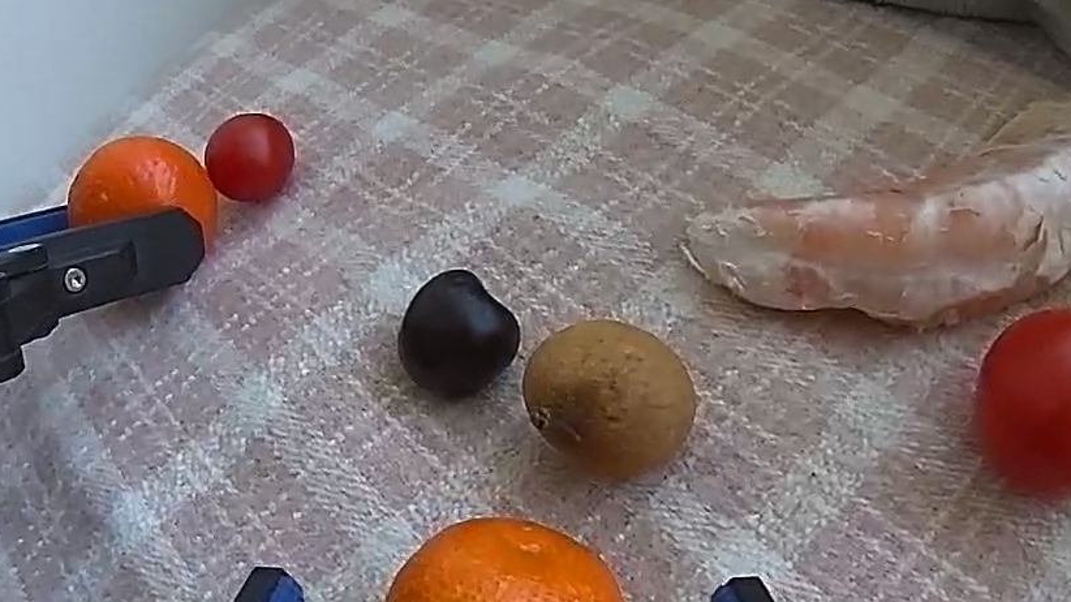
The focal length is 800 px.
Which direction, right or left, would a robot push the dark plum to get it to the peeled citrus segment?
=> Right.
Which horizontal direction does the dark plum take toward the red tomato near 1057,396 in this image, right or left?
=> Right.
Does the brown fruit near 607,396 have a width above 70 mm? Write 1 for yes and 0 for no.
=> 0
